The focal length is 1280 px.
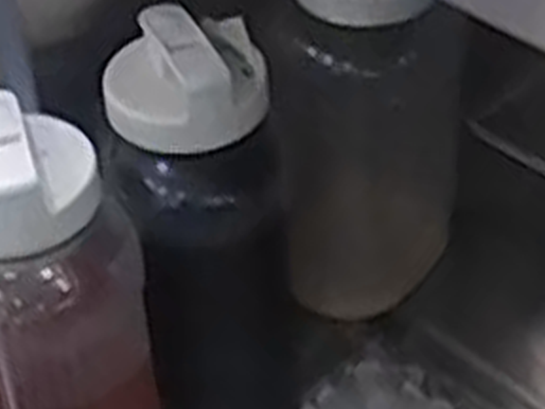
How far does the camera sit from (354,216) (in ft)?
2.761

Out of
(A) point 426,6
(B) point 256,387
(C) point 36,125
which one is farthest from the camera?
(B) point 256,387

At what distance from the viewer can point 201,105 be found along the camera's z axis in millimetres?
640

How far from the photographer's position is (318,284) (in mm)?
848

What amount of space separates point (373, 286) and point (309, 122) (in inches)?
5.87

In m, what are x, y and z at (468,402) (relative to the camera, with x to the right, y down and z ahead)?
(0.131, 0.132, 0.864)

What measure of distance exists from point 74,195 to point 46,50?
0.126m

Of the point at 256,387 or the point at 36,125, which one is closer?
the point at 36,125

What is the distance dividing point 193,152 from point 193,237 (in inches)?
1.73

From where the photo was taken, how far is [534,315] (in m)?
0.938

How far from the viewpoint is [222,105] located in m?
0.647

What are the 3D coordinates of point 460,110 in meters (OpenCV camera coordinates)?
(0.122, -0.061, 0.844)

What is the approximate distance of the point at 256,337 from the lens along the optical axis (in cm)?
79.9

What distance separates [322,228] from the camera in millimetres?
832

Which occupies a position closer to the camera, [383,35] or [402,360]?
[383,35]

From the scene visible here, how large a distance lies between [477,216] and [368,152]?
0.123 metres

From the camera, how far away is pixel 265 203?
67.4 cm

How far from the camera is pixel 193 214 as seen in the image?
2.181 ft

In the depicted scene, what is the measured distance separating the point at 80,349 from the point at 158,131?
11.8cm

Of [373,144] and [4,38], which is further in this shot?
[373,144]

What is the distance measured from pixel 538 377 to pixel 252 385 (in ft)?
0.753

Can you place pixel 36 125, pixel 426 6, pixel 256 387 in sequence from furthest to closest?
1. pixel 256 387
2. pixel 426 6
3. pixel 36 125

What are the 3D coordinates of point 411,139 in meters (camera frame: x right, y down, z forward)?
(0.089, -0.042, 0.833)
